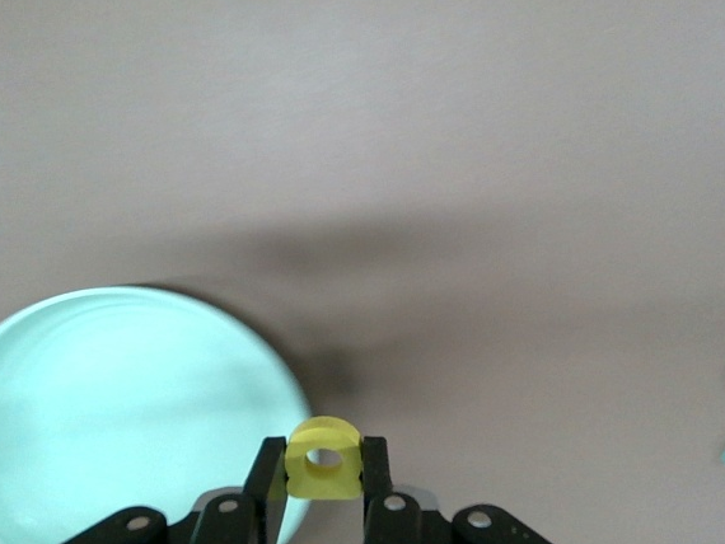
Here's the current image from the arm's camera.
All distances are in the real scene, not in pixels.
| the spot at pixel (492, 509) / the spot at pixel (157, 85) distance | 24.6 cm. |
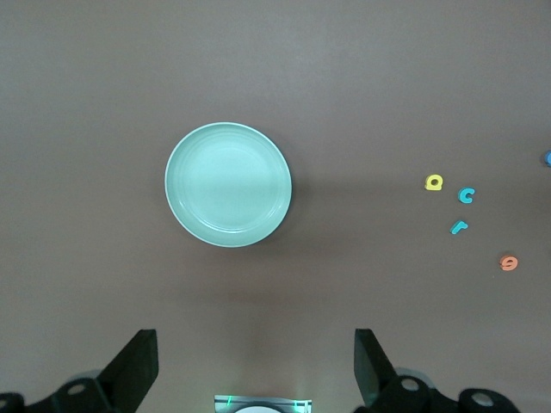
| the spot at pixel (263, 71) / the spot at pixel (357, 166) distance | 20.2 cm. |
